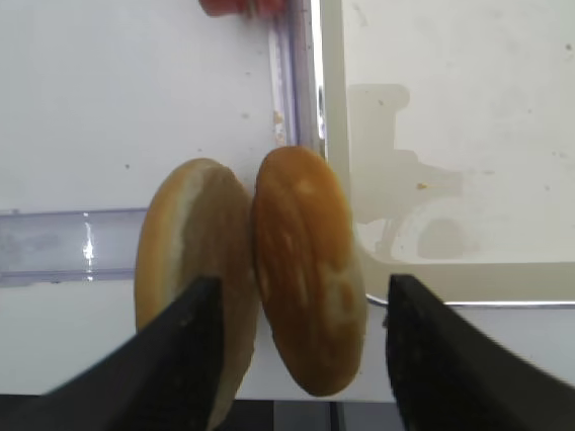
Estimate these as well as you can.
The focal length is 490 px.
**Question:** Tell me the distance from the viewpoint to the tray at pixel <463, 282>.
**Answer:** 8 inches

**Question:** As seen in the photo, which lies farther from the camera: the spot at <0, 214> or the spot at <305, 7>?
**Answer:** The spot at <0, 214>

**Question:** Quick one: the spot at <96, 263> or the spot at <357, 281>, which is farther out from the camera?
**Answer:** The spot at <96, 263>

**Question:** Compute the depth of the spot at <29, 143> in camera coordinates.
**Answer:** 9 inches

